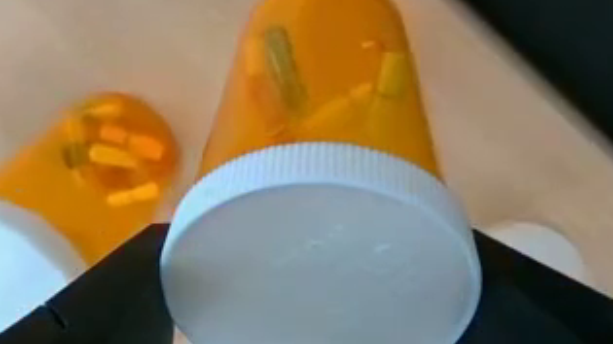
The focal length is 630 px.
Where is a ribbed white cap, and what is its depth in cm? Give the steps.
Pixel: (324, 269)
Edge pixels: (162, 269), (479, 269)
Apparent span = 479 - 162 = 317 px
Real span: about 4.2 cm
Depth = focal length * real span / apparent span = 630 * 4.2 / 317 = 8.3 cm
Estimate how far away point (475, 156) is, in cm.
16.9
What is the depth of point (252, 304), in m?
0.088
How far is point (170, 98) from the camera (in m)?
0.183
